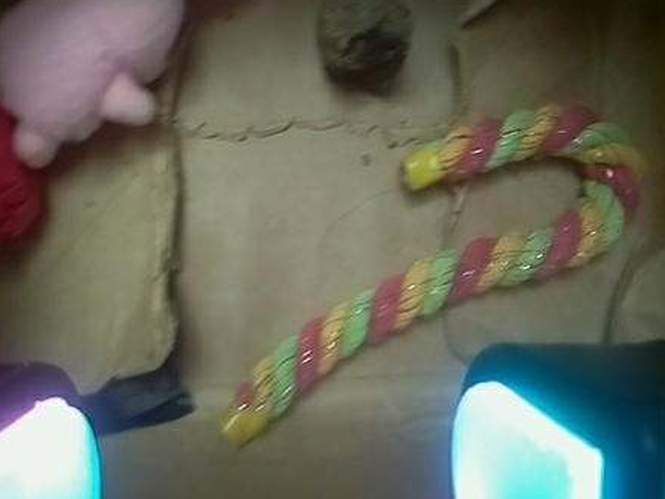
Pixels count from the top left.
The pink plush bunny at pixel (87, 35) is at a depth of 13.8 centimetres.
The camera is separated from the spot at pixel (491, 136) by 17.7 centimetres.
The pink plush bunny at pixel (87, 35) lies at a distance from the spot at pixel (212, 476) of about 15.8 centimetres.
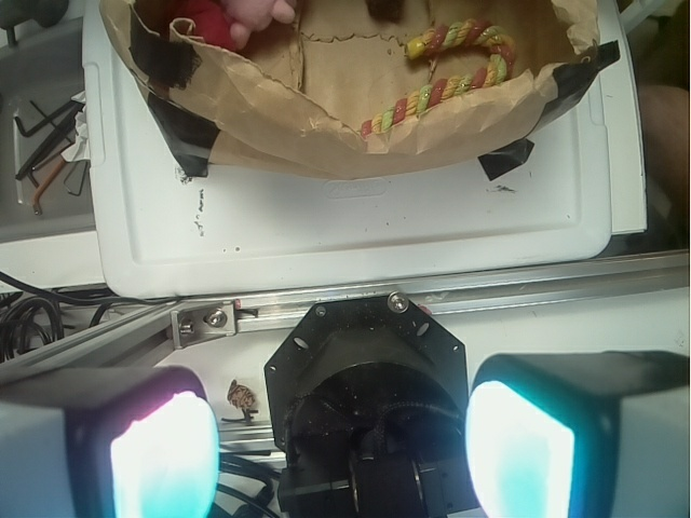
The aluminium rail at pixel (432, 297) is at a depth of 29.3 centimetres.
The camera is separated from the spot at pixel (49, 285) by 32.3 centimetres.
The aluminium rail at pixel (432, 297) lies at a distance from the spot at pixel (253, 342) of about 16.3 centimetres.
